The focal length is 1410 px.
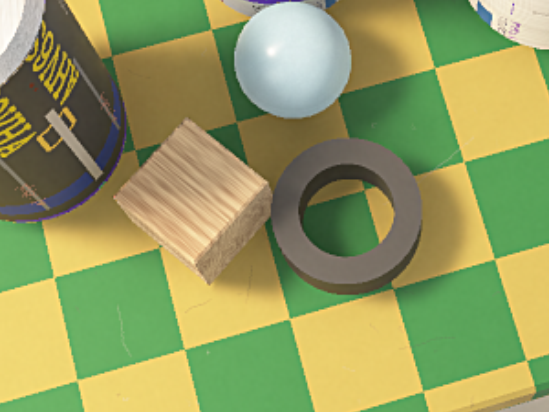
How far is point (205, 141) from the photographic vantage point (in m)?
0.463

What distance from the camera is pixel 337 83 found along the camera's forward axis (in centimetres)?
47.4

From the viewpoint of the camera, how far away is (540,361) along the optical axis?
1.541ft

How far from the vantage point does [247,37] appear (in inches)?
18.60
